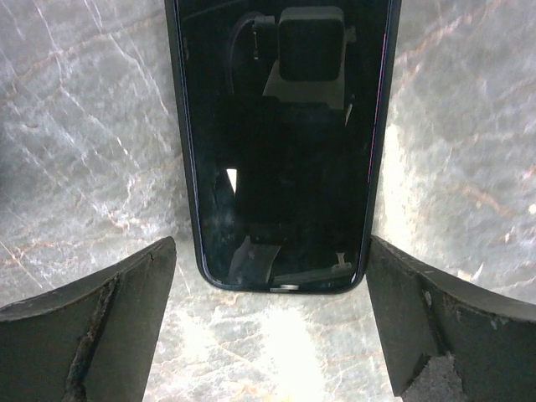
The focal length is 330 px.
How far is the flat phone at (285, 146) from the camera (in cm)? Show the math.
Actual size: about 7.8 cm
Edge pixels: (182, 146), (383, 146)
Apparent size = 383 - 182 = 201 px
Distance from the camera = focal length * actual size / apparent size = 330 * 7.8 / 201 = 12.8 cm
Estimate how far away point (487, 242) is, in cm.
14.8
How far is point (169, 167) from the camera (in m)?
0.142
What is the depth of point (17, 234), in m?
0.162
